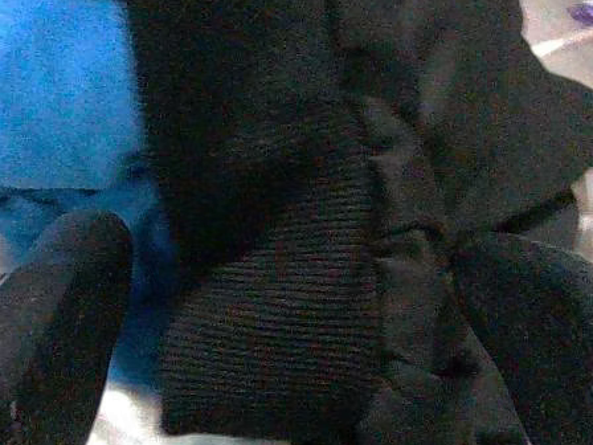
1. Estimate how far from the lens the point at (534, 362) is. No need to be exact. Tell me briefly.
Estimated at 8 cm.
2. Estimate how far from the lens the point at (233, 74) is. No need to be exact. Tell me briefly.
Estimated at 9 cm.
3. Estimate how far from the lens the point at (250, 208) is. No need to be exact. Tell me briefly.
Estimated at 9 cm.
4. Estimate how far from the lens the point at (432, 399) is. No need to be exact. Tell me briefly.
Estimated at 10 cm.
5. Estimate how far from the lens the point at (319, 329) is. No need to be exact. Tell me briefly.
Estimated at 10 cm.
